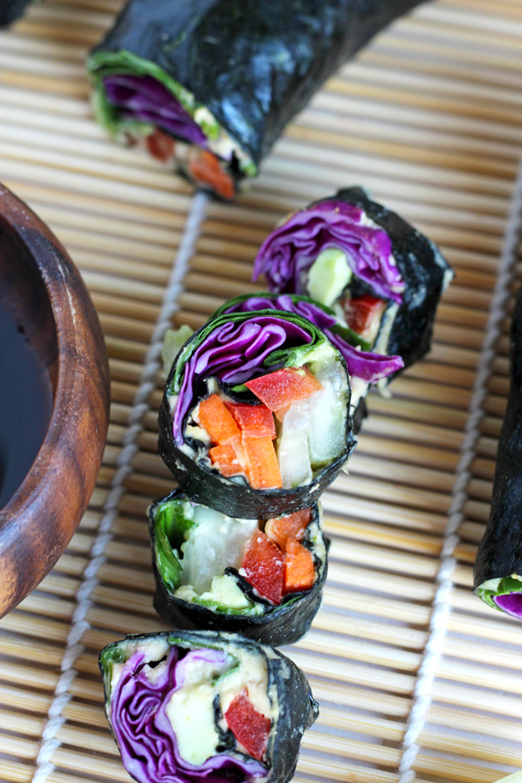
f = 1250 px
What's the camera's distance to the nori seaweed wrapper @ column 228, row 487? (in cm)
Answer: 26.7
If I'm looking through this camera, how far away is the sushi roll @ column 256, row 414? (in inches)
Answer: 10.7
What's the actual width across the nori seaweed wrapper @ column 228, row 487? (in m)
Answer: 0.041
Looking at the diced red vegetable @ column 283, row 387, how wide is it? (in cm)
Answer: 0.8
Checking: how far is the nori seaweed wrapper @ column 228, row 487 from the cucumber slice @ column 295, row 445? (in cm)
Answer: 1.7
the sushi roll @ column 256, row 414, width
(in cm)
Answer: 4.2
